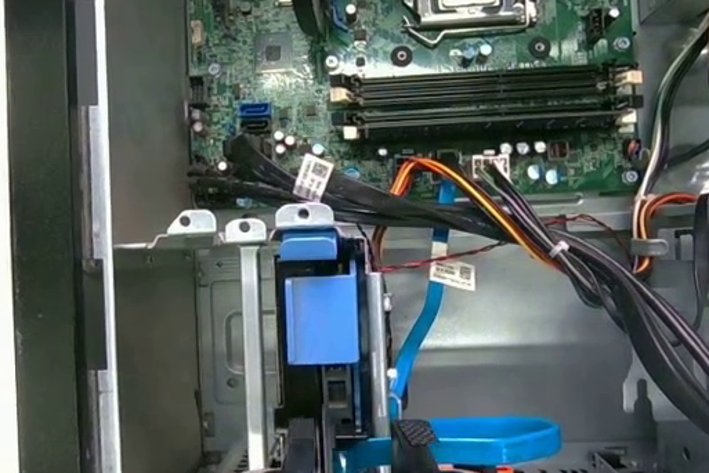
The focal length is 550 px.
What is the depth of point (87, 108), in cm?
15.9
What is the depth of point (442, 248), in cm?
25.9
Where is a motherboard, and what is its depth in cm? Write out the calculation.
Pixel: (372, 32)
Edges: (191, 44), (633, 44)
Size in pixels = 633 - 191 = 442 px
Actual size: about 24.4 cm
Depth = focal length * actual size / size in pixels = 550 * 24.4 / 442 = 30.4 cm
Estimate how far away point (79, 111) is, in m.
0.16
